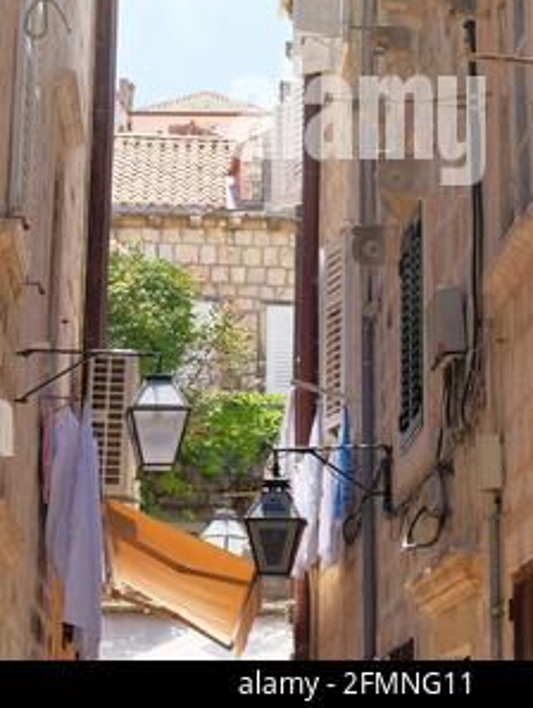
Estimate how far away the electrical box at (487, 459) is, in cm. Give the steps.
Opposite edges: (489, 432), (488, 493)
Physical span ≈ 31.4 cm
Span in the image = √((489 - 488)² + (493 - 432)²) = 61 px
Focal length ≈ 2110 px
Distance from the camera = focal length × physical span / span in the image = 2110 × 31.4 / 61 = 1086.1 cm
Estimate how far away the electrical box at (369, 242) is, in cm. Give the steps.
Opposite edges: (367, 224), (367, 267)
Physical span ≈ 33.0 cm
Span in the image = 267 - 224 = 43 px
Distance from the camera = focal length × physical span / span in the image = 2110 × 33.0 / 43 = 1619.3 cm
